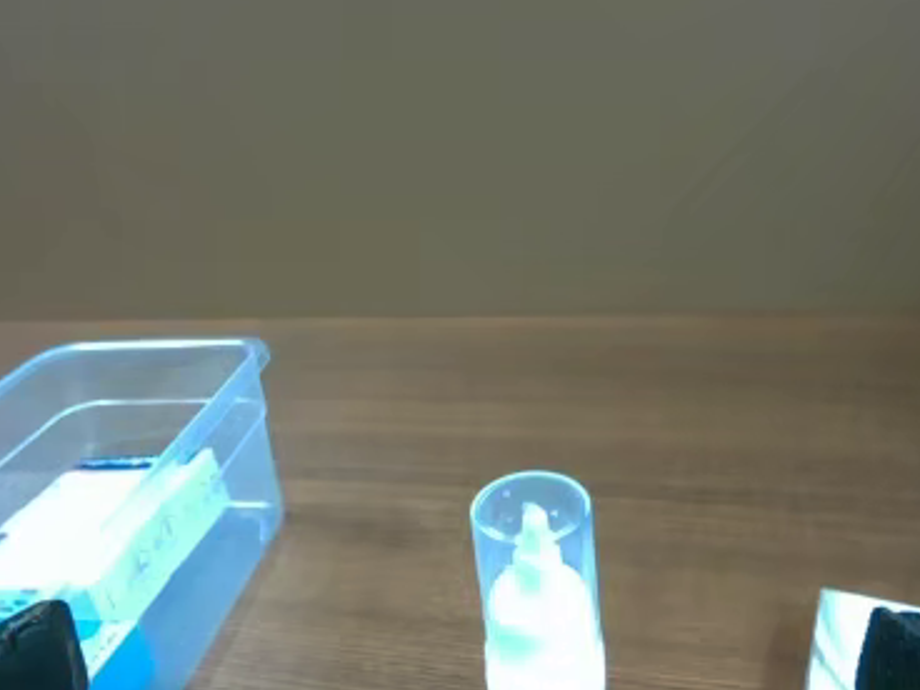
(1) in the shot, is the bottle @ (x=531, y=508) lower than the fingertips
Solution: No.
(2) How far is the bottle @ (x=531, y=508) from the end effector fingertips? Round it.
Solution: 10cm.
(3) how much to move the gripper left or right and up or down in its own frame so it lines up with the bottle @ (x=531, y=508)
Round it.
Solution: Right: 1cm; down: 4cm.
